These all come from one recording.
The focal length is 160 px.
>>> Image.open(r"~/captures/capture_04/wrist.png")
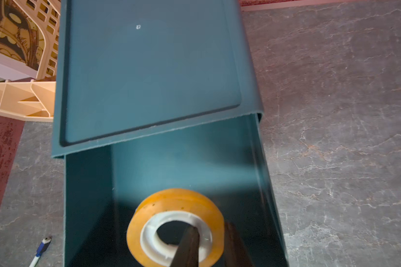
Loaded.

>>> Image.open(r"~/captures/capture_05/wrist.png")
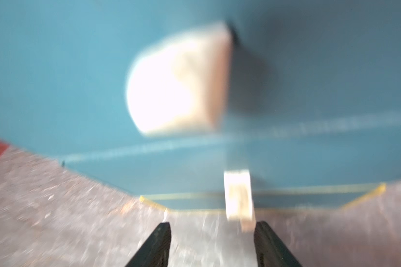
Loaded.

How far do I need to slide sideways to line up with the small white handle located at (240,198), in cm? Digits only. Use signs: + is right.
1.5
